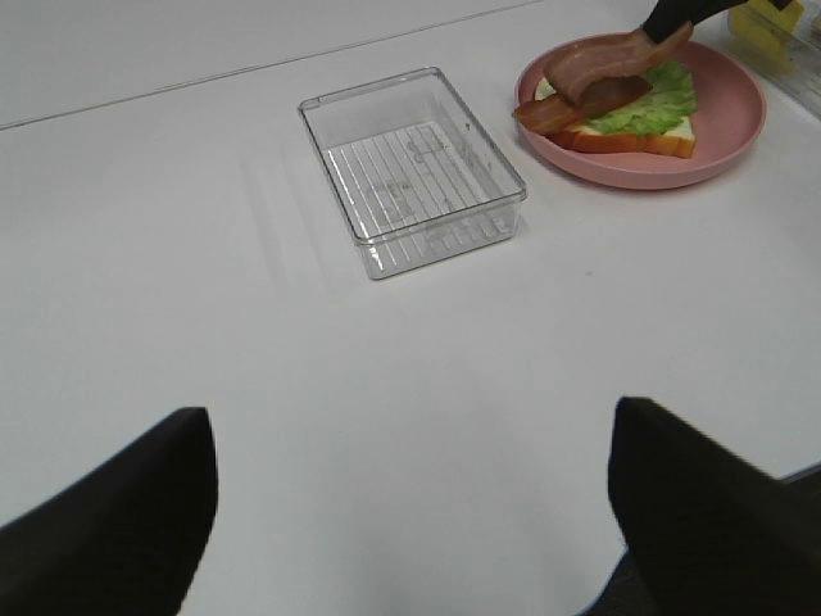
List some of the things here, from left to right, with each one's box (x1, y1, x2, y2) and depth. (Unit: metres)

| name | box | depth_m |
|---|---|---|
| pink plate | [516, 41, 766, 190] | 0.556 |
| bread slice | [548, 117, 697, 158] | 0.528 |
| green lettuce leaf | [585, 60, 698, 135] | 0.554 |

